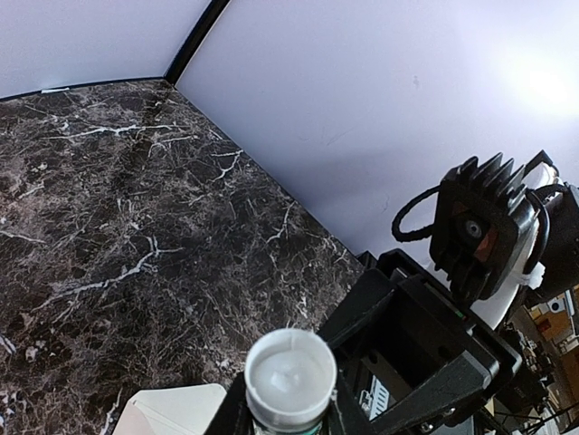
(1) What distance separates the spot at (323, 302) from the camera?
(A) 0.777 meters (B) 0.552 meters (C) 0.393 meters
Solution: (B) 0.552 meters
(2) In terms of distance to the camera, which is greater: the spot at (463, 334) or the spot at (147, 374)?
(A) the spot at (463, 334) (B) the spot at (147, 374)
Solution: (B) the spot at (147, 374)
(3) How much distance separates the camera from the spot at (427, 372)?
(A) 0.071 meters (B) 0.269 meters (C) 0.526 meters (D) 0.138 meters
Solution: (D) 0.138 meters
